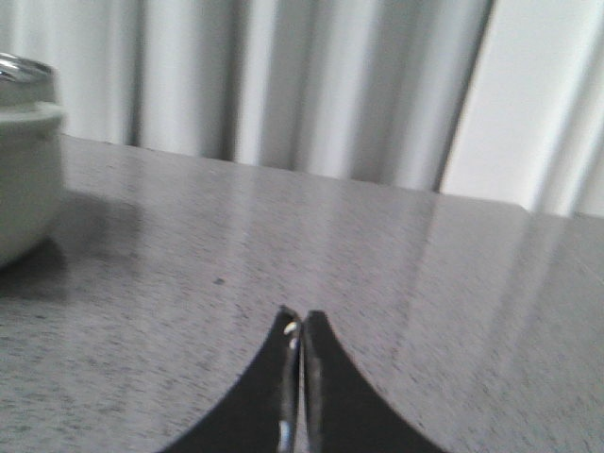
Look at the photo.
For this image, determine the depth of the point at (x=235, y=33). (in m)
0.658
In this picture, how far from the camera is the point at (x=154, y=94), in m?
0.666
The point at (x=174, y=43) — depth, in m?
0.631
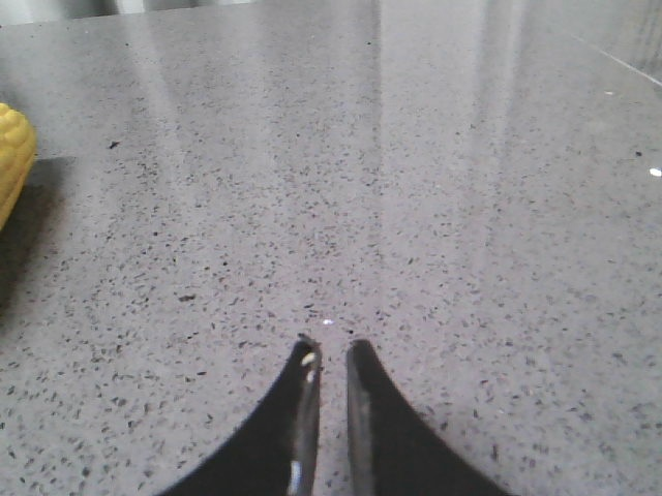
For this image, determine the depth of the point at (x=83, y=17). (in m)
0.596
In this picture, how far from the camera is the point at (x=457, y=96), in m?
0.340
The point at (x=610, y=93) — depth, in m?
0.330
